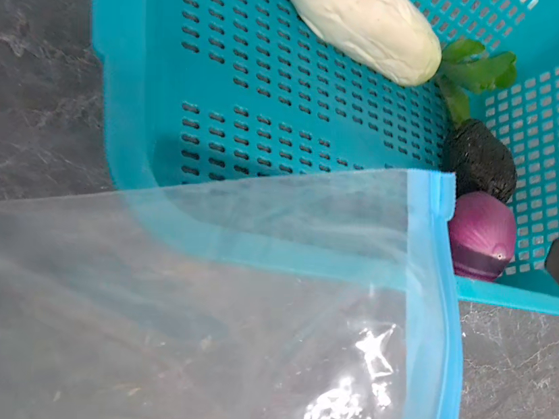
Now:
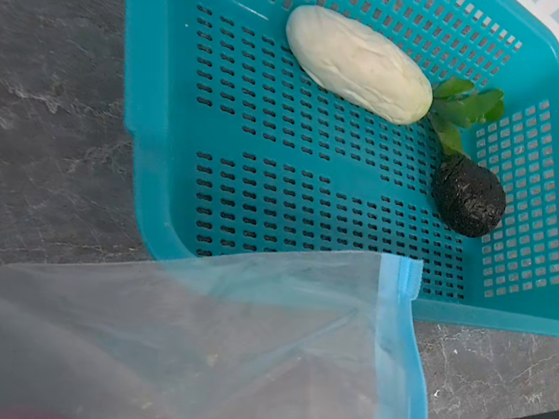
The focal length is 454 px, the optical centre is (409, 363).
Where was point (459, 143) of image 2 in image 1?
[468, 110]
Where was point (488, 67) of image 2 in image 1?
[500, 27]
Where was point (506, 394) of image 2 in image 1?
[514, 379]
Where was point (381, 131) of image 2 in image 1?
[384, 93]
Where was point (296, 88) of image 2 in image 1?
[293, 40]
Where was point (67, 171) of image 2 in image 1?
[36, 124]
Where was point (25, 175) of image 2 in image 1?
out of view
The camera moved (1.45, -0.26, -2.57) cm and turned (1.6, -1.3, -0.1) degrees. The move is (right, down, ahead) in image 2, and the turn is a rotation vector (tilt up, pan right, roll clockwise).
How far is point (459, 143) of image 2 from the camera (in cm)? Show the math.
In image 1: (468, 110)
Lens distortion: small, but non-square pixels can throw off triangulation
Estimated depth ≈ 46.0 cm
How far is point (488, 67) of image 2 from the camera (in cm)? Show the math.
In image 1: (500, 27)
Lens distortion: small, but non-square pixels can throw off triangulation
Estimated depth ≈ 42.8 cm
